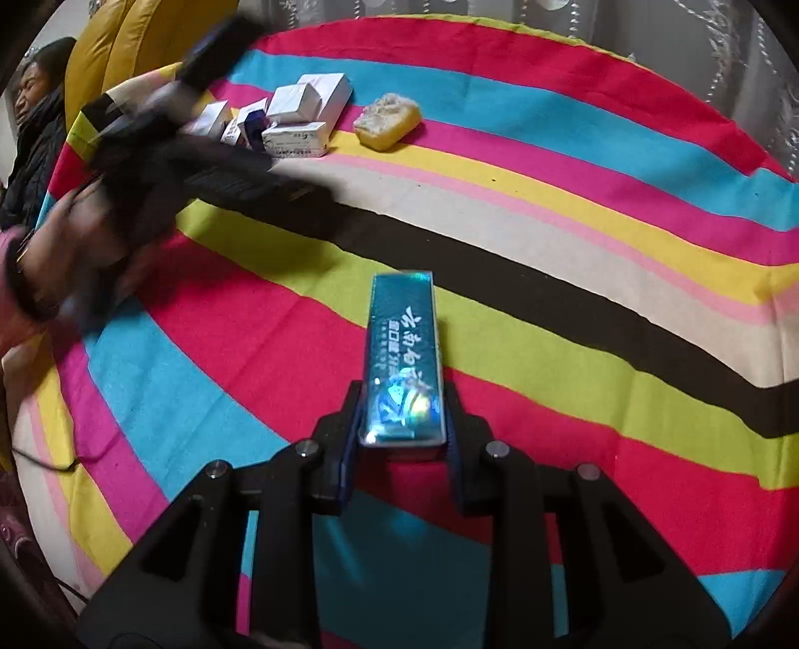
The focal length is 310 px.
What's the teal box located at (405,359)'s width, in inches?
roughly 1.0 in
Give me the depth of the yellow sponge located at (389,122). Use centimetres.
roughly 26.2 cm
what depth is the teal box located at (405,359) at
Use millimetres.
roughly 105 mm
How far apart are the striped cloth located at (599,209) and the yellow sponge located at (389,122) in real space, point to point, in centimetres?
roughly 21.7 cm
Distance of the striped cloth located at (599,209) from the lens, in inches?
roughly 8.9 in
